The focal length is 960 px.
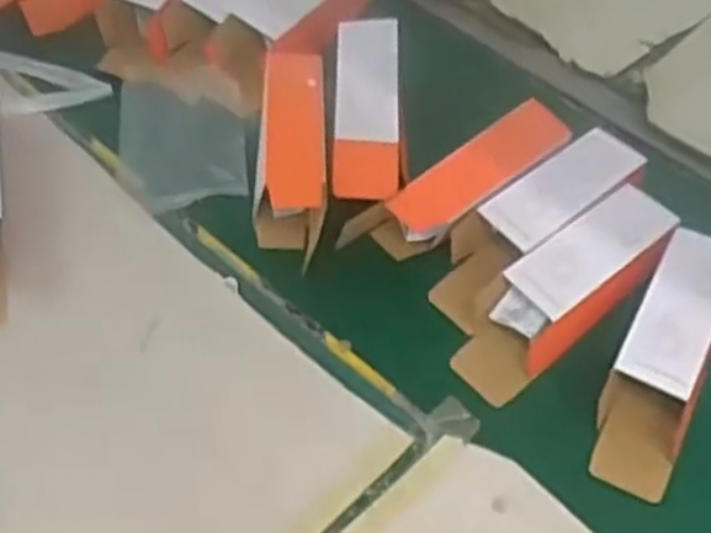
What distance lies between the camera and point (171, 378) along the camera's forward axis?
793mm

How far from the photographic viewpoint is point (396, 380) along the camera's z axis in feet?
2.681

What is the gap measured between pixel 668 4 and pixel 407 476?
0.683m

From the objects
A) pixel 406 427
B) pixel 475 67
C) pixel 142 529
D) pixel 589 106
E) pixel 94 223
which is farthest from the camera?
pixel 475 67

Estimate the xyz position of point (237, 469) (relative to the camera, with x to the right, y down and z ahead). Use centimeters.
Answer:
(-9.1, 15.7, 74.0)

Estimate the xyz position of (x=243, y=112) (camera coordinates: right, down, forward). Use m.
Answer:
(-0.119, -0.164, 1.021)

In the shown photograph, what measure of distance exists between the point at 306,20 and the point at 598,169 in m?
0.349

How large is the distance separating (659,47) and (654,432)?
48.1cm

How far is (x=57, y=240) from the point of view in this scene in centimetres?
88.0

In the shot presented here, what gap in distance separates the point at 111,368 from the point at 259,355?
125 millimetres

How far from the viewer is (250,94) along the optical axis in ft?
3.352

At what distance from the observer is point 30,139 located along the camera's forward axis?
3.119ft

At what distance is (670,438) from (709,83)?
0.440m

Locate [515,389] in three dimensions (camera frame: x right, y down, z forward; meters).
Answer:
(0.136, 0.105, 0.819)

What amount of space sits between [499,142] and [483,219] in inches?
3.40

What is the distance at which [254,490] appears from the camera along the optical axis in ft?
2.407

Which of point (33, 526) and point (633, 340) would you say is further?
point (633, 340)

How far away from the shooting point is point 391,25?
1.000 meters

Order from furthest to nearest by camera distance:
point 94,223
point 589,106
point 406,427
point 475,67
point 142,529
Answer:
point 475,67, point 589,106, point 94,223, point 406,427, point 142,529

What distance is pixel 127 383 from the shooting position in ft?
2.601

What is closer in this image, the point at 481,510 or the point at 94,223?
the point at 481,510

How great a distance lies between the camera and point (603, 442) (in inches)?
31.33

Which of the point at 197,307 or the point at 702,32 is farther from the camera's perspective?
the point at 702,32
